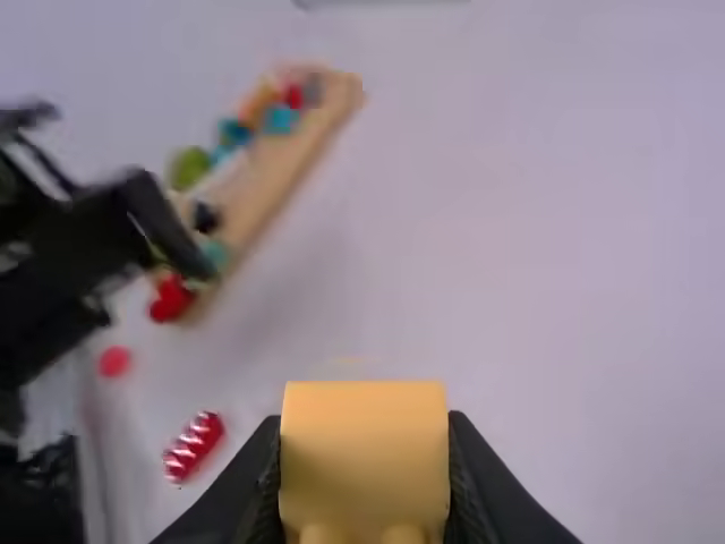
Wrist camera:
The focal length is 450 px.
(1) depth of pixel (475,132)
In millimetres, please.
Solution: 386 mm
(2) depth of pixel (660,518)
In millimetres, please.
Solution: 204 mm
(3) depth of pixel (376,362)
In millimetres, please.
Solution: 343 mm
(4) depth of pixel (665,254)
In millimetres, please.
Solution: 252 mm
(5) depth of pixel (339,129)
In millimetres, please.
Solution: 522 mm
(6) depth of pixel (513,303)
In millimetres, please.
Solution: 295 mm
